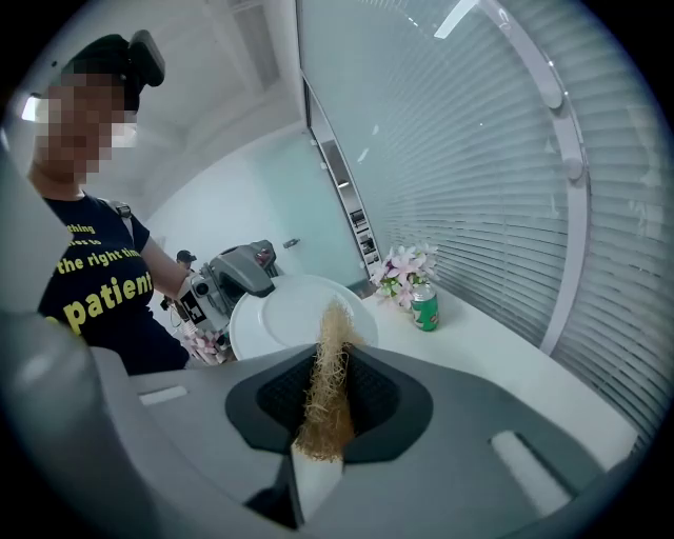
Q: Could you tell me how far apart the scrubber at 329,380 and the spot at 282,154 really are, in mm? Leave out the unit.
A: 2348
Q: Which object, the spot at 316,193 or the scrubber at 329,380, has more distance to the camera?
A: spot at 316,193
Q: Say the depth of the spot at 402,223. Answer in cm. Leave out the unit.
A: 69.2
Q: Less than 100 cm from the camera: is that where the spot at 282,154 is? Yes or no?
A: No.
